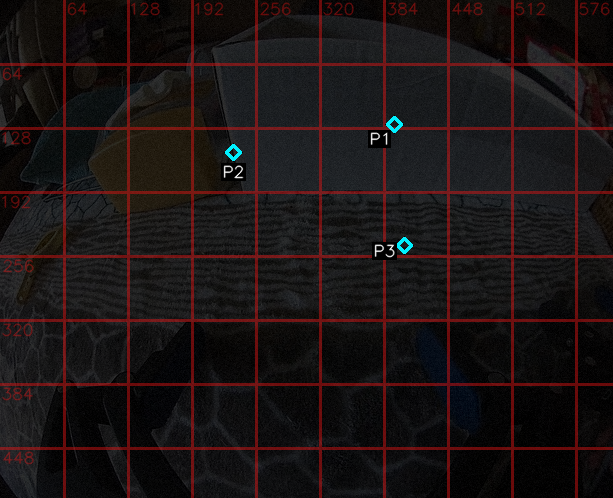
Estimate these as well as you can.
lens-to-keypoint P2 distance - 0.14 m
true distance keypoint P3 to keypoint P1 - 0.07 m
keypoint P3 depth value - 0.14 m
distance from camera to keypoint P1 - 0.12 m
